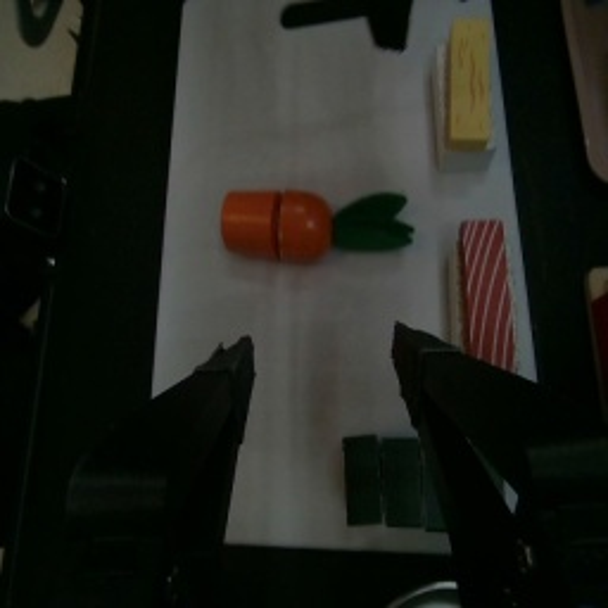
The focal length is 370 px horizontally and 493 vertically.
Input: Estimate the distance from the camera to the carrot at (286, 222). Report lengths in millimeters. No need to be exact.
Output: 268
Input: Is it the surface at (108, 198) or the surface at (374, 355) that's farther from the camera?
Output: surface at (108, 198)
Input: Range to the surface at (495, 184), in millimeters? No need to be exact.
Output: 282
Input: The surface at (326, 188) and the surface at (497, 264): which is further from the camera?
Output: surface at (326, 188)
